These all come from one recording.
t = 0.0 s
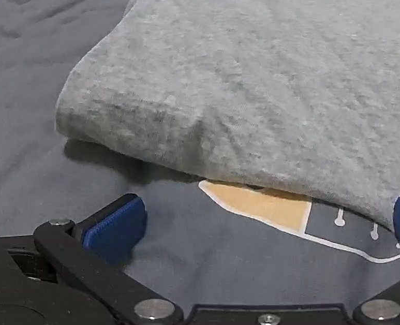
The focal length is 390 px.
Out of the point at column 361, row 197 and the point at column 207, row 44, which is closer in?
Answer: the point at column 361, row 197
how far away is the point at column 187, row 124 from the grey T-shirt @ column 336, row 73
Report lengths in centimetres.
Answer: approximately 7.5 cm
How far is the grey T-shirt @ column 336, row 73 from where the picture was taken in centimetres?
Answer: approximately 16.9 cm
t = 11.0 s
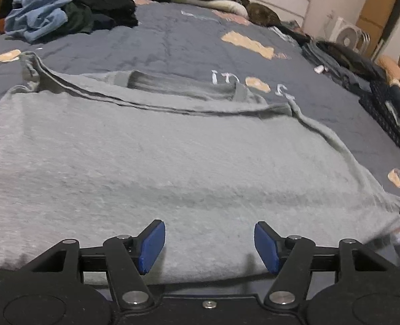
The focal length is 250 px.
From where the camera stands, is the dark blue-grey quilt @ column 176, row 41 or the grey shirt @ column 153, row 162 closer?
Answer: the grey shirt
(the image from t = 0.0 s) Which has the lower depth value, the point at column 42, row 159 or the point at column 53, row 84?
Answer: the point at column 42, row 159
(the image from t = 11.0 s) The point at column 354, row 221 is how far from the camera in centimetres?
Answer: approximately 22.1 cm
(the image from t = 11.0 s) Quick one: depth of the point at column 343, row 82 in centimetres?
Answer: approximately 71.0 cm
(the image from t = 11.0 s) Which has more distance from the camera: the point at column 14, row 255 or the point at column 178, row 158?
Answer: the point at column 178, row 158
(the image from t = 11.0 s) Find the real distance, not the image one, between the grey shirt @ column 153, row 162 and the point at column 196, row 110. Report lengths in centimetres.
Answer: approximately 11.8 cm
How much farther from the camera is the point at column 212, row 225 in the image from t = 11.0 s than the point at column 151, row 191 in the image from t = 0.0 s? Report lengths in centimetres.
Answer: 4.3 cm
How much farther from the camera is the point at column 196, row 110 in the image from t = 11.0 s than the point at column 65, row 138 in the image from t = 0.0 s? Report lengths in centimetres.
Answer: 13.7 cm
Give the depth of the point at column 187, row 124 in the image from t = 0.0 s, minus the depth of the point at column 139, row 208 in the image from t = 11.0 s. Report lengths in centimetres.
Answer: -4.1 cm
